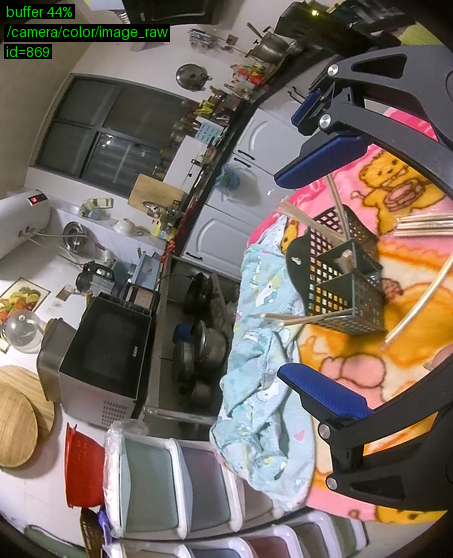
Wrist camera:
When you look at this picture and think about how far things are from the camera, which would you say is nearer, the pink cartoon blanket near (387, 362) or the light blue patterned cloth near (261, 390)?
The pink cartoon blanket.
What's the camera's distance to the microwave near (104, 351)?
59.9 cm.
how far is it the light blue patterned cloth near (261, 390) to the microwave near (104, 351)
50.3 cm.
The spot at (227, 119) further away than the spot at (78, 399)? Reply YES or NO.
YES.
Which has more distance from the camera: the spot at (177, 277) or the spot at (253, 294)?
The spot at (177, 277).
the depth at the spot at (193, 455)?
47.9 cm.
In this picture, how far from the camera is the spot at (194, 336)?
100.4 cm.
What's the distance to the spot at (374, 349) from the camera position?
25.3 cm.
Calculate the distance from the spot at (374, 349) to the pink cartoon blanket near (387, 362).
3.2 cm.
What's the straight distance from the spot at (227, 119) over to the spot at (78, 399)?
210.2 cm.
